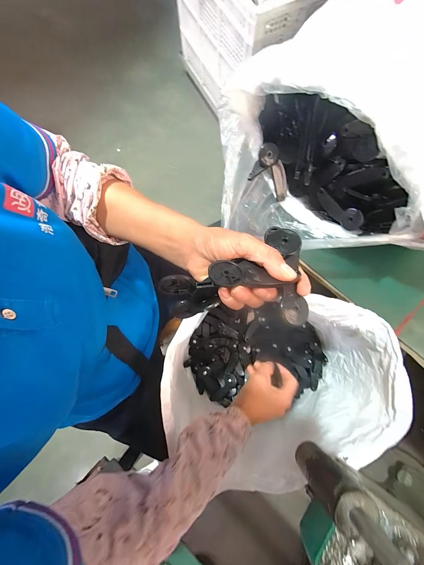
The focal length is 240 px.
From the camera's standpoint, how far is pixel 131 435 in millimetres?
494

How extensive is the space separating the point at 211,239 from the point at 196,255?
2.7 cm

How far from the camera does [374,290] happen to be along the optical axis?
1.300 ft

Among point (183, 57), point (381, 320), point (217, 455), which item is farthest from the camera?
point (183, 57)

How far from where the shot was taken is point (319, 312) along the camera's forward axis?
0.394m

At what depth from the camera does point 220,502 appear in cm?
106.2

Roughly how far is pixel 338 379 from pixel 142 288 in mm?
484

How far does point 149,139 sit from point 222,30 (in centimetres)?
59.9

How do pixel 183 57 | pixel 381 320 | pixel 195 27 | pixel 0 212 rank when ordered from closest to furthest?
pixel 0 212, pixel 381 320, pixel 195 27, pixel 183 57

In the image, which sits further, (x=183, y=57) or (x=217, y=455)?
(x=183, y=57)

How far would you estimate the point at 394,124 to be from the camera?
239 millimetres

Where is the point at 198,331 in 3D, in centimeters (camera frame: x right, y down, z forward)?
(-3.8, 14.0, 67.4)

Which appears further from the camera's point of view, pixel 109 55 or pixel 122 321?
pixel 109 55

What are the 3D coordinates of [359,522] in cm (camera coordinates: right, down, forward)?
(12.0, 19.5, 19.2)

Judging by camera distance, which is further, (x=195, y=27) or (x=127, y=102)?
(x=127, y=102)

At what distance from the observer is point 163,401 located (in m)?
0.353

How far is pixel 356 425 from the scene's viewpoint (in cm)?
40.2

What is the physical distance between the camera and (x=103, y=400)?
40.2cm

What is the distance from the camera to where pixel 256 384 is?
1.220 feet

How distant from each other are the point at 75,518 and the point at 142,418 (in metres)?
0.255

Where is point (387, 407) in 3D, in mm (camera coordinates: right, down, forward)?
(280, 201, 381)

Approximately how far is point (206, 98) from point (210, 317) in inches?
40.08

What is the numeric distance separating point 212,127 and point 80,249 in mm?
1094
